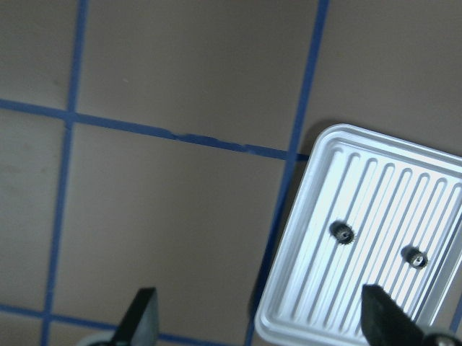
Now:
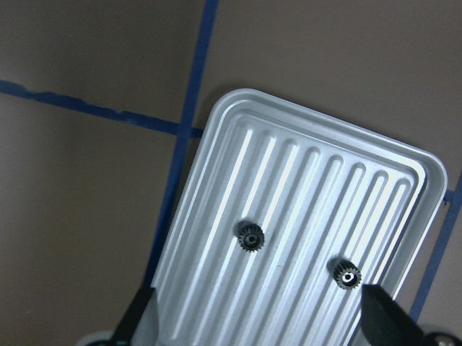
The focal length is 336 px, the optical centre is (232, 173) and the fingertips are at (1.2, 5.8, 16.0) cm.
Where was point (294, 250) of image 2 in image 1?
[375, 242]
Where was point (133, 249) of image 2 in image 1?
[253, 248]
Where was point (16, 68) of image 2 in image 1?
[165, 118]
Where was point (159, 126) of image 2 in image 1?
[272, 154]
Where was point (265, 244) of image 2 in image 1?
[354, 238]
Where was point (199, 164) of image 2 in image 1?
[305, 182]
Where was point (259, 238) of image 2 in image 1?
[350, 234]
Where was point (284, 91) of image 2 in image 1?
[368, 122]
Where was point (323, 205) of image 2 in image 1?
[397, 207]
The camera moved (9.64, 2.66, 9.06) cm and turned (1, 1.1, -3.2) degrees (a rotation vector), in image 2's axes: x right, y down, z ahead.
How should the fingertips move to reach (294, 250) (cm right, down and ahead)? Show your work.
In image 1: (375, 242)
Lens distortion: small
Corrected for the turn = (375, 242) rotated by (-1, -1.1, 3.2) degrees = (364, 255)
Parallax in x = 364 - 294 = 70 px
Pixels from centre = 364 - 232 = 132 px
Depth = (focal length · move right - pixels from centre · move ahead) / parallax = (336 · 9.64 - 132 · 9.06) / 70 = (3239.04 - 1195.92) / 70 = 2043.12 / 70 = 29.2 cm
Right of the camera = (x - centre x) · depth / focal length = (294 - 232) · 29.2 / 336 = 5.4 cm
Down from the camera = (y - centre y) · depth / focal length = (250 - 173) · 29.2 / 336 = 6.7 cm
From the fingertips = (right, down, depth) - fingertips = (5.4, 6.7, 29.2) - (1.2, 5.8, 16.0) = (4.2, 0.9, 13.2) cm
Is that point where the fingertips would close? no
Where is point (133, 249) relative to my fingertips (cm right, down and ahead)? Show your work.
In image 1: (253, 248)
Lens distortion: small
Corrected for the turn = (253, 248) rotated by (-1, -1.1, 3.2) degrees = (242, 255)
Parallax in x = 242 - 133 = 109 px
Pixels from centre = 242 - 232 = 10 px
Depth = (focal length · move right - pixels from centre · move ahead) / parallax = (336 · 9.64 - 10 · 9.06) / 109 = (3239.04 - 90.6) / 109 = 3148.44 / 109 = 28.9 cm
Right of the camera = (x - centre x) · depth / focal length = (133 - 232) · 28.9 / 336 = -8.5 cm
Down from the camera = (y - centre y) · depth / focal length = (249 - 173) · 28.9 / 336 = 6.5 cm
From the fingertips = (right, down, depth) - fingertips = (-8.5, 6.5, 28.9) - (1.2, 5.8, 16.0) = (-9.7, 0.7, 12.9) cm
Is that point where the fingertips would close? no
